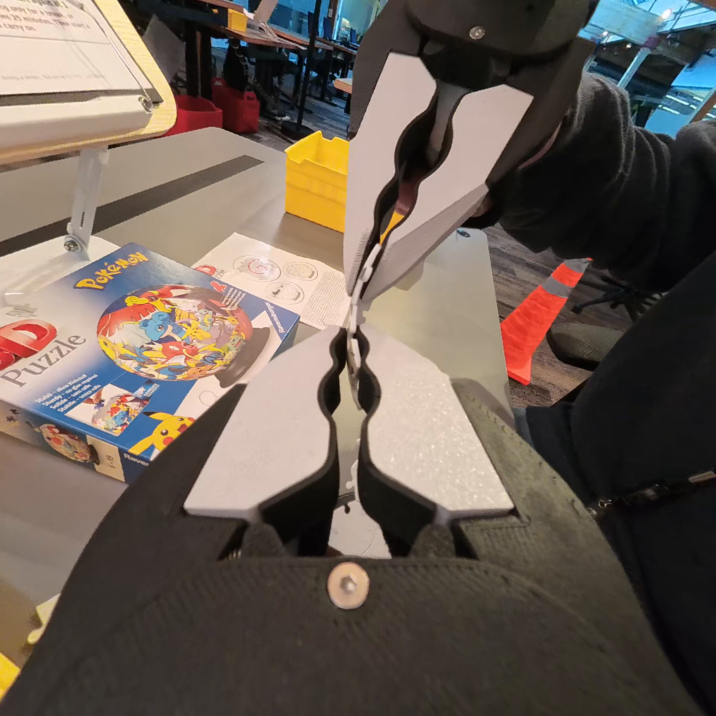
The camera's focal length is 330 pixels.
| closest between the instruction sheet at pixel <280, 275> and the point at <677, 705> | The point at <677, 705> |
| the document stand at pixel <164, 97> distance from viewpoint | 0.319 m |
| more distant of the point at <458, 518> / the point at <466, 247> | The point at <466, 247> |
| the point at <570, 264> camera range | 1.375 m |
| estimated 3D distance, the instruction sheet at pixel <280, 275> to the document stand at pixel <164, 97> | 0.218 m |
